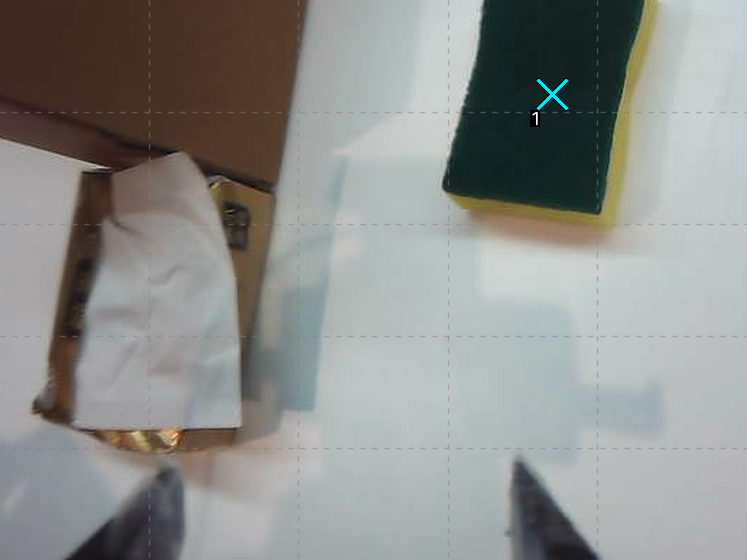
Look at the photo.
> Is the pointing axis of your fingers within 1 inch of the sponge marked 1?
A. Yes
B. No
B. No
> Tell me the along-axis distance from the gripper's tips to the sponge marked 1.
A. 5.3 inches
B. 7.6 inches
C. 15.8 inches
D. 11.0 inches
B. 7.6 inches
